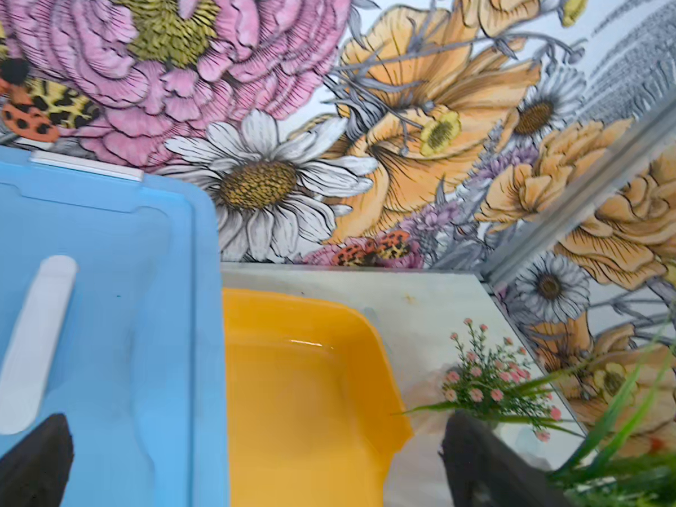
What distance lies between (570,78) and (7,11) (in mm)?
651

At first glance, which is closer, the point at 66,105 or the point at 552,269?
the point at 66,105

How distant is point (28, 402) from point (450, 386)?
1.307 ft

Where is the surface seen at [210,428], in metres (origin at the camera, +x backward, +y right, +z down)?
(-0.232, -0.080, 0.101)

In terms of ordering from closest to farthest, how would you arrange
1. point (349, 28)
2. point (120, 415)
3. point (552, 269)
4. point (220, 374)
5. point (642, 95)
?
point (120, 415), point (220, 374), point (349, 28), point (642, 95), point (552, 269)

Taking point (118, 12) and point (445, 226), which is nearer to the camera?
point (118, 12)

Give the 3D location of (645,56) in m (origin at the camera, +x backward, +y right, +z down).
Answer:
(-0.579, 0.399, -0.249)

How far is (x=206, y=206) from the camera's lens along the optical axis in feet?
1.13

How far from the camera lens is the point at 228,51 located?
35.5cm

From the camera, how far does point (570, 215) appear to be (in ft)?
2.54

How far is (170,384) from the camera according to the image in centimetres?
23.6

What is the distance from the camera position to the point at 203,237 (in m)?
0.32

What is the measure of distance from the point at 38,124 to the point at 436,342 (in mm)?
616

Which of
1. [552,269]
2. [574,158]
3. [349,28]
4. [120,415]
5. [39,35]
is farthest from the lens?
[552,269]

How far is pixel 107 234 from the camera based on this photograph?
0.910ft

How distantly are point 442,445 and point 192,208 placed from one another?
289mm

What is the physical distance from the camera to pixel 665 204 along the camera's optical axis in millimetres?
681

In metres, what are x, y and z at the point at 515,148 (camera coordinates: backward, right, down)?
(-0.626, 0.259, -0.152)

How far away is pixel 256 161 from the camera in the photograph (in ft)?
1.53

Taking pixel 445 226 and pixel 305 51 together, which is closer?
pixel 305 51

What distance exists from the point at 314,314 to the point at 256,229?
152 mm

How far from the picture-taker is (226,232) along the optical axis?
537 mm

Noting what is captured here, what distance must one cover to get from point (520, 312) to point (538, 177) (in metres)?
0.28
